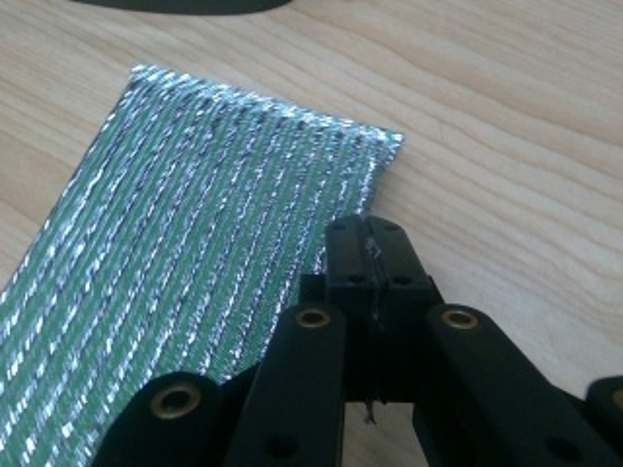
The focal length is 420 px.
- Which of the point at (384,411) or the point at (100,90) is the shorter distance from the camera?
= point at (384,411)
- How far is the point at (575,304) to the point at (384,411)? Measure in meters.
= 0.072
- depth from camera for the point at (213,187)
Measure in meters.
= 0.136
- Compute the depth of the point at (575,304) in camera coordinates. Measure in meters.
= 0.127
